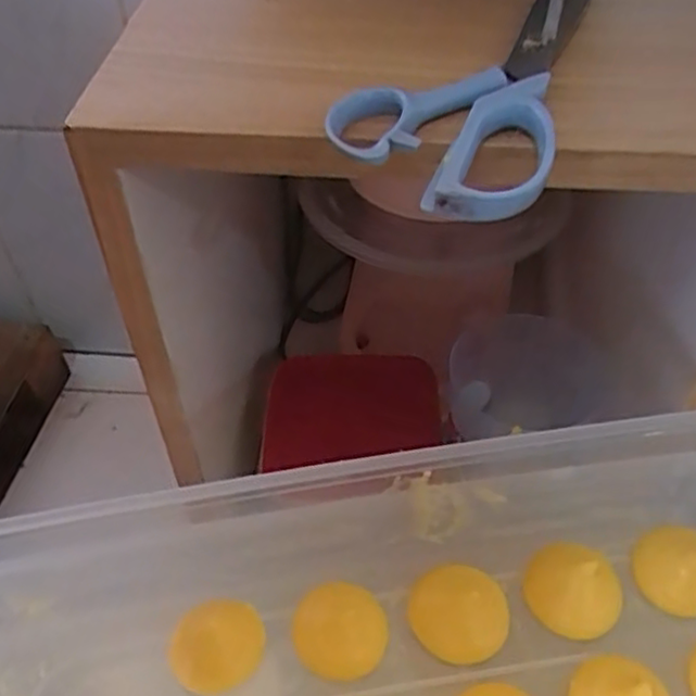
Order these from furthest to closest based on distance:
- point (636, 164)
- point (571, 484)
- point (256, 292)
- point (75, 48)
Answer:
1. point (75, 48)
2. point (256, 292)
3. point (571, 484)
4. point (636, 164)

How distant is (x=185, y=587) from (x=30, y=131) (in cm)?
75.3

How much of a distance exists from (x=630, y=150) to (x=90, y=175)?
0.702ft

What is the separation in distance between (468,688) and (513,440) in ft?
0.346

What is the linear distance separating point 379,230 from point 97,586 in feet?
0.926

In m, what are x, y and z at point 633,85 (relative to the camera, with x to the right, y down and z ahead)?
(0.112, -0.103, 0.290)

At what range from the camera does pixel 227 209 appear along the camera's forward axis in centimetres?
47.3

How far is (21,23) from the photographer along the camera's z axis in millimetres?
864

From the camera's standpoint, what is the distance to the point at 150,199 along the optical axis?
1.197 feet

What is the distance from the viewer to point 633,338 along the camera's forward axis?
20.04 inches

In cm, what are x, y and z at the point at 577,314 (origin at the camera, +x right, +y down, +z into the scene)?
(15.9, -2.3, 51.2)

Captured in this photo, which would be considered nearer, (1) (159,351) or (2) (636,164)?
(2) (636,164)

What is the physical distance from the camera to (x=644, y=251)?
0.449m

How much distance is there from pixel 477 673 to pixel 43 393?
0.947 m

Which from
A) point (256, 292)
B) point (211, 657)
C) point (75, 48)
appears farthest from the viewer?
point (75, 48)

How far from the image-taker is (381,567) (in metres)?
0.359

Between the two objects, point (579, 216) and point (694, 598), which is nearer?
point (694, 598)

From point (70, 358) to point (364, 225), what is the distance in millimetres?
825

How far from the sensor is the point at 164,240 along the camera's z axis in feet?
1.417

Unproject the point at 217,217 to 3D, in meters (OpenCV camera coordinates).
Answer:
(-0.082, -0.082, 0.469)

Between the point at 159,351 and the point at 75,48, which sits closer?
the point at 159,351

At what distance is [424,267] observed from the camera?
19.46 inches

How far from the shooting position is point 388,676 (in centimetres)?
31.2
